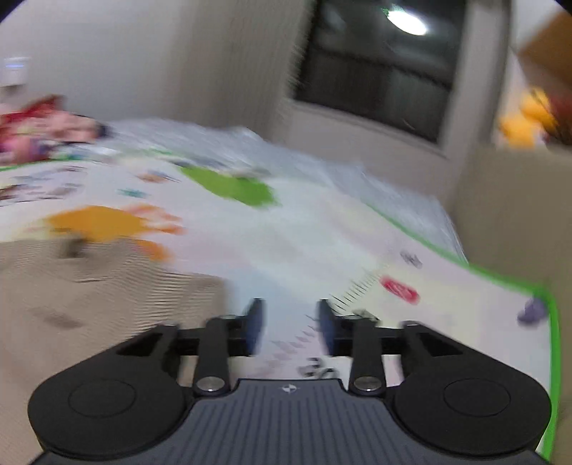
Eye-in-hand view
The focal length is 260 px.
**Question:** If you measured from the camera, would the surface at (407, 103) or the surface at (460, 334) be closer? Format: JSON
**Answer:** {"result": "surface at (460, 334)"}

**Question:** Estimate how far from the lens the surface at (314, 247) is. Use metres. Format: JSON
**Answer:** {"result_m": 0.411}

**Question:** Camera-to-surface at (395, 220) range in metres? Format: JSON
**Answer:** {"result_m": 0.606}

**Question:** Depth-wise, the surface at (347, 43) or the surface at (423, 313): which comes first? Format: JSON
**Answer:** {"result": "surface at (423, 313)"}

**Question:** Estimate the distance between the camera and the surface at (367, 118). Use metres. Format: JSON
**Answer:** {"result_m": 1.911}

